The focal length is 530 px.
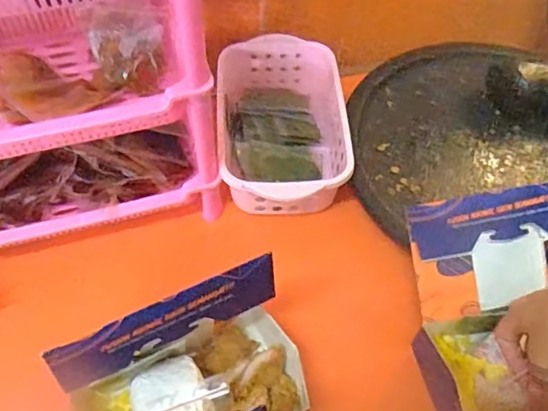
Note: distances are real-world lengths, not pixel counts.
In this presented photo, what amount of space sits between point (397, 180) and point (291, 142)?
5.40 inches

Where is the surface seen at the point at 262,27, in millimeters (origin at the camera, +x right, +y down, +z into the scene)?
(-17, -263, 792)

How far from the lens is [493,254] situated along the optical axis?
0.49 m

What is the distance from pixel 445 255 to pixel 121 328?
289 mm

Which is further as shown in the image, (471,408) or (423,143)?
(423,143)

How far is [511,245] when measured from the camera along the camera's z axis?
489 mm

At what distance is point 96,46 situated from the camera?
513 mm

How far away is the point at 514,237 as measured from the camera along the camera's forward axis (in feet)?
1.60

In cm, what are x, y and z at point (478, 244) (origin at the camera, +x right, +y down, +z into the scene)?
(18.6, 3.6, 48.7)

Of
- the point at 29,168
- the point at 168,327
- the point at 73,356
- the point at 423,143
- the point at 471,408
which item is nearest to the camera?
the point at 73,356

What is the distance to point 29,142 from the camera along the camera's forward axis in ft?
1.50

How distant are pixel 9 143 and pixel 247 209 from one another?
253mm

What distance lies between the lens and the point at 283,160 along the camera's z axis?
2.124 feet

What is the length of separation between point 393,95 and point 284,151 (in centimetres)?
15.5

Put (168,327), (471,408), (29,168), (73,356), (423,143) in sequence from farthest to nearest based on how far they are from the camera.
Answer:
1. (423,143)
2. (29,168)
3. (471,408)
4. (168,327)
5. (73,356)

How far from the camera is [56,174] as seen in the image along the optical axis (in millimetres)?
569

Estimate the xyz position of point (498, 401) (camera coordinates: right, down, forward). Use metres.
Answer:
(0.195, 0.171, 0.463)

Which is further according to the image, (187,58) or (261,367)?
(261,367)

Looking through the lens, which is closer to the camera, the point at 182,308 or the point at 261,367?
the point at 182,308

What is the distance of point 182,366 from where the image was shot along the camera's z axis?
1.521ft

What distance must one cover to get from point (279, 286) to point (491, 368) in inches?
8.85

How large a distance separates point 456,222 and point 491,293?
0.242 ft

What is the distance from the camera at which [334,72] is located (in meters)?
0.65
